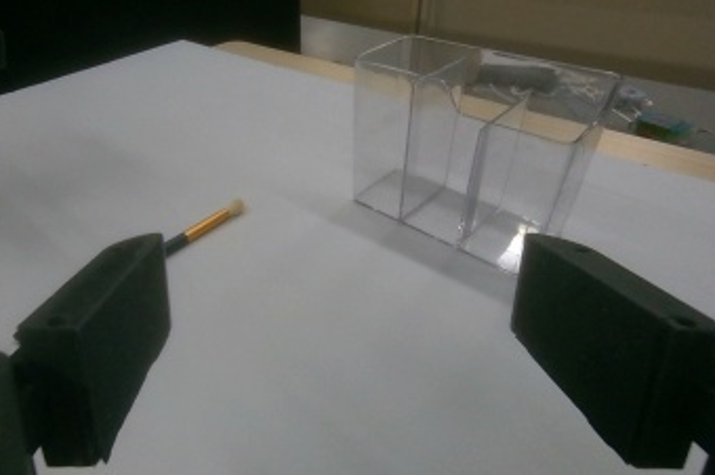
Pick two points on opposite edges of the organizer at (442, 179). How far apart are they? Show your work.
True span ≈ 11.3 cm
Edges: (427, 231), (496, 50)
Apparent span = √((496 − 427)² + (231 − 50)²) = 194 px
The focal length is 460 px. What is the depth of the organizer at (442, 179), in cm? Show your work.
Depth = focal length × true span / apparent span = 460 × 11.3 / 194 = 26.8 cm
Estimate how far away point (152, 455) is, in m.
0.191
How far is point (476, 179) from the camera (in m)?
0.246
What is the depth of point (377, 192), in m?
0.307
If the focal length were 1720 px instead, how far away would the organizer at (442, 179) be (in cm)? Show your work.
Depth = focal length × true span / apparent span = 1720 × 11.3 / 194 = 100.2 cm
